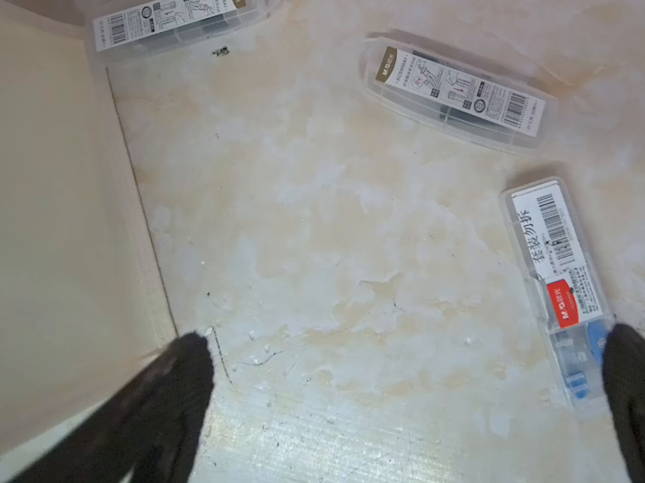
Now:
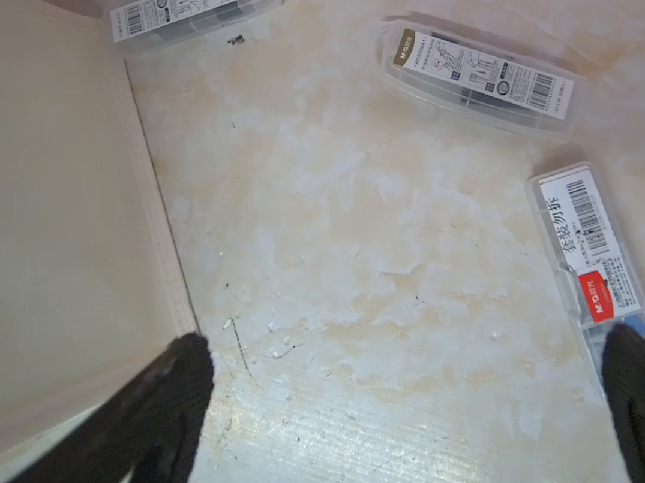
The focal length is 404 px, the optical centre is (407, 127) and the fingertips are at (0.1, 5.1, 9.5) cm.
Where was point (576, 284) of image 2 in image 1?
[545, 292]
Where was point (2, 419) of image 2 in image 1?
out of view
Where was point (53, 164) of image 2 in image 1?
[37, 174]
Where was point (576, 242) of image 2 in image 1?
[545, 253]
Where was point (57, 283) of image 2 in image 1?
[41, 293]
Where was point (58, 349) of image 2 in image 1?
[41, 359]
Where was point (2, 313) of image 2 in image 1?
out of view
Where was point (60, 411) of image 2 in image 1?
[41, 421]
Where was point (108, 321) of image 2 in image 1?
[90, 331]
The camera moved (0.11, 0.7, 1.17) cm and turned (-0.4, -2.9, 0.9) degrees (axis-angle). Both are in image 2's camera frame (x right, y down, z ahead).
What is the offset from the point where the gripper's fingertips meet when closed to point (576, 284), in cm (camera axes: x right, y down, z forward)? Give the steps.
In image 1: (545, 292)
Lens distortion: small
Without the rotation = (545, 292) rotated by (0.4, 2.9, -0.9) degrees = (570, 289)
Parallax in x = 570 - 576 = -6 px, too small to triangulate
Estimated depth ≈ 23.2 cm
Right of the camera ≈ 9.7 cm
Down from the camera ≈ 8.5 cm
Offset = (right, down, depth) - fingertips = (9.7, 8.5, 23.2) - (0.1, 5.1, 9.5) = (9.6, 3.4, 13.7) cm
Is that point where the fingertips would close? no
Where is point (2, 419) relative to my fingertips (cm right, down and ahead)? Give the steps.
In image 1: out of view, so can't triangulate
Estimated depth ≈ 17.1 cm
Right of the camera ≈ -17.2 cm
Down from the camera ≈ 11.6 cm
Offset = (right, down, depth) - fingertips = (-17.2, 11.6, 17.1) - (0.1, 5.1, 9.5) = (-17.3, 6.5, 7.6) cm
Is that point where the fingertips would close? no
